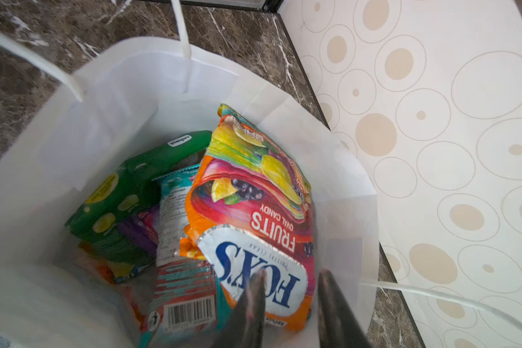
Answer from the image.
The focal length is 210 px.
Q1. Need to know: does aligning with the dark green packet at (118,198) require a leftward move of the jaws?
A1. yep

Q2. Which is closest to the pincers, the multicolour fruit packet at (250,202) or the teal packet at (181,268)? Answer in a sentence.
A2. Checking the multicolour fruit packet at (250,202) against the teal packet at (181,268), the one nearer my gripper is the multicolour fruit packet.

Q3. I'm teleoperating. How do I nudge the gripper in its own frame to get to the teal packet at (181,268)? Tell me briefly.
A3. It's 0.084m left, 0.058m down and 0.052m forward.

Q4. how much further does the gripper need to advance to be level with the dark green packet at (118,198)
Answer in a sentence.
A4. In the gripper's forward direction, the gap from the tips to the dark green packet at (118,198) measures 0.087m.

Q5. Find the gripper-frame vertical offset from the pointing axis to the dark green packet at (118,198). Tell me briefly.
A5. It's 0.021m down in the gripper's frame.

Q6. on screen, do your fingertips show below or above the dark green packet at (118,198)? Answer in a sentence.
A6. In the picture, the fingertips are below the dark green packet at (118,198).

